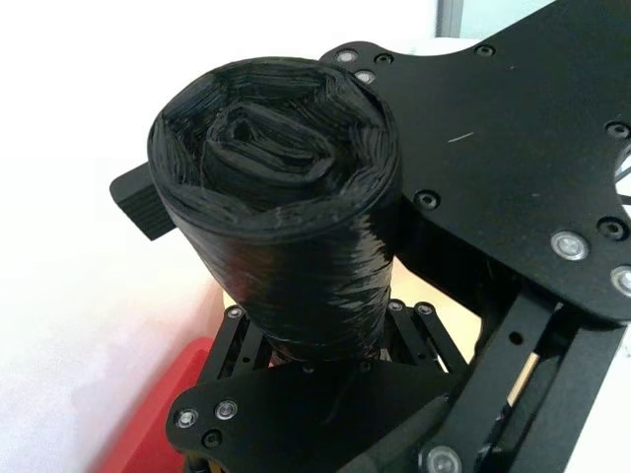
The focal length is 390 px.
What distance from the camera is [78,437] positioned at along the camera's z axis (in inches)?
9.31

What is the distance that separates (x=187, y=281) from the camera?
30.3 cm

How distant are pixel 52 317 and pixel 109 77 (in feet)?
0.442

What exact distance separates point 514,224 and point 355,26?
43.4 centimetres

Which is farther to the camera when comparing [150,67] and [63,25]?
[150,67]

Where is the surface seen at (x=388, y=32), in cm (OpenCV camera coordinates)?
(9.8, -27.3, 51.0)

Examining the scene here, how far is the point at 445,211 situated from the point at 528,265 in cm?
2.0

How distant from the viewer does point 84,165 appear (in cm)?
20.7

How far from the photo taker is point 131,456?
234 mm

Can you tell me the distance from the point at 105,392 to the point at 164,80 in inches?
8.03

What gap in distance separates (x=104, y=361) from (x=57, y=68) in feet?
0.560

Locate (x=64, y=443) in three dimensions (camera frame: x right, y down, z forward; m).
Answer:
(-0.149, 0.123, 0.229)

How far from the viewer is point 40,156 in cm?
18.7

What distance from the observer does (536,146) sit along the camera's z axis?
0.289ft

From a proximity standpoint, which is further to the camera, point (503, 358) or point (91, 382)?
point (91, 382)

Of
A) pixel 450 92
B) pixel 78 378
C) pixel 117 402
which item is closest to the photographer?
pixel 450 92

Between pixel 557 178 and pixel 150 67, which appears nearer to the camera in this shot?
pixel 557 178

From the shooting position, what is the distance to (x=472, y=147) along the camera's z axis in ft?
0.293

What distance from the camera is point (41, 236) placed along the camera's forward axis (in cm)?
19.5

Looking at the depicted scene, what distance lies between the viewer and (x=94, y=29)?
7.81 inches

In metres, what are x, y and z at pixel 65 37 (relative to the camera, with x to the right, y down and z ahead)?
(-0.121, -0.098, 0.187)

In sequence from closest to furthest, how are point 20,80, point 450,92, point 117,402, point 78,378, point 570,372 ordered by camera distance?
1. point 570,372
2. point 450,92
3. point 20,80
4. point 78,378
5. point 117,402

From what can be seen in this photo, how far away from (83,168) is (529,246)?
8.48 inches
